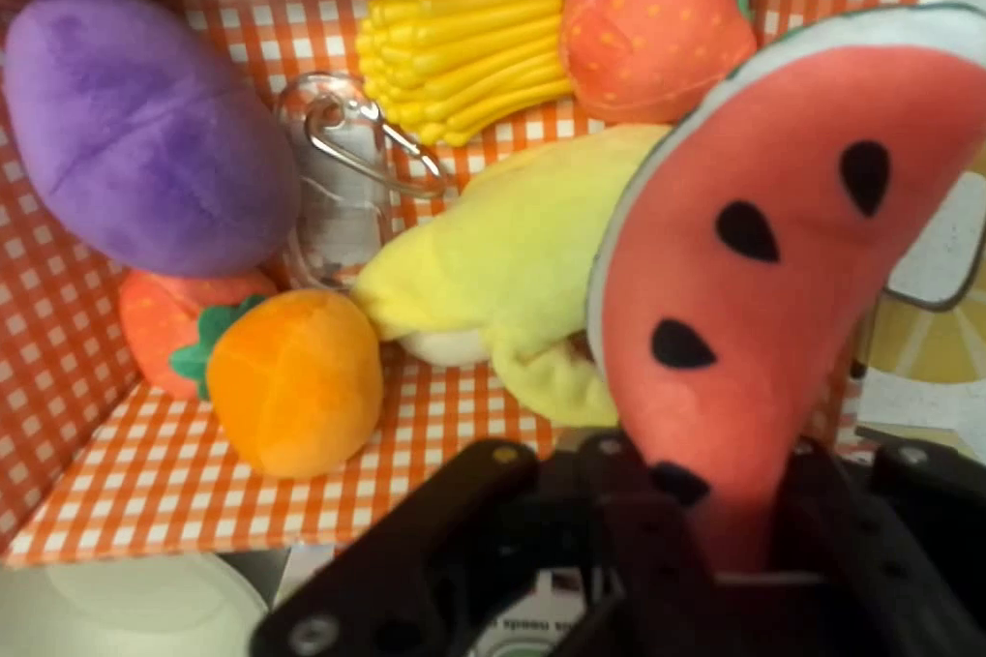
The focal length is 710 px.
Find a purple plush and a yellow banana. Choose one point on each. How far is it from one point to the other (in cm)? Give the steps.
Purple plush: at (148, 135), depth ~ 18.3 cm
Yellow banana: at (505, 230), depth ~ 21.2 cm
Gap across the image ~ 9.3 cm
Depth gap = 21.2 - 18.3 = 2.9 cm
Straight-line distance = sqrt(gap across the image**2 + depth gap**2) = sqrt(9.3**2 + 2.9**2) = 9.7 cm
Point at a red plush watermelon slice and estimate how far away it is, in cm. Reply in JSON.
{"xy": [777, 230], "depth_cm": 11.4}
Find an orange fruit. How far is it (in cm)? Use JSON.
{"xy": [297, 386], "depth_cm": 21.0}
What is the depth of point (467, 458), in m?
0.122
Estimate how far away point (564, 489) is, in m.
0.122
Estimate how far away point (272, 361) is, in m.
0.209
